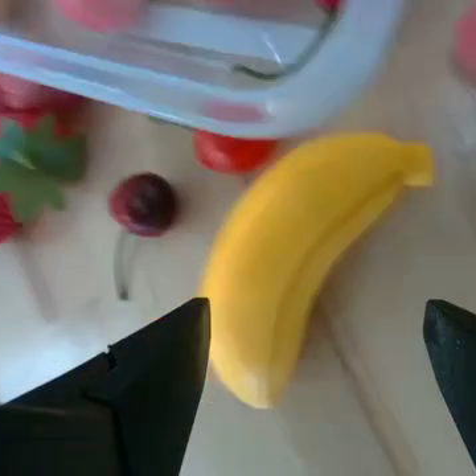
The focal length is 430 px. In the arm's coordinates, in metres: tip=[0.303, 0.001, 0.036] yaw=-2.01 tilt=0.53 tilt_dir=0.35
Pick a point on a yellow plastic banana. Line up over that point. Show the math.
Yellow plastic banana: pixel (296, 251)
Going straight down, the gripper lands at: (350, 300)
Error right in the picture ≈ -0.008 m
Error up in the picture ≈ 0.016 m
Picture right, in the arm's axes = (cos(yaw), sin(yaw)) = (cos(-2.01), sin(-2.01)) = (-0.425, -0.905)
Picture up, in the arm's axes = (-sin(yaw), cos(yaw)) = (0.905, -0.425)
Move = error right × picture right + error up × picture up = -0.008 × (-0.425, -0.905) + 0.016 × (0.905, -0.425) = (0.018, 0.000) m
Goal = tip + move = (0.303, 0.001) + (0.018, 0.000) = (0.321, 0.001) m
Distance to move = √(0.018² + 0.000²) = 0.018 m
Lined up already (within 0.02 m)? 0.018 < 0.02, so yes
